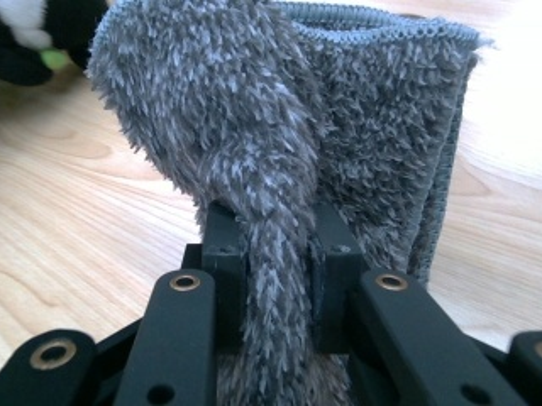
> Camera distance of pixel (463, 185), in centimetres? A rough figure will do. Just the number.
19
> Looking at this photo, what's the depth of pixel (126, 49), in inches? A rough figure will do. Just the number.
3
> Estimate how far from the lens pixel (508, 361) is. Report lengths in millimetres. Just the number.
62
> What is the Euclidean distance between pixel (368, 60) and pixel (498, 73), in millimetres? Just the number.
168
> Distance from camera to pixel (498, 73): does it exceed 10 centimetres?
Yep
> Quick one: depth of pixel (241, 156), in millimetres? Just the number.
86
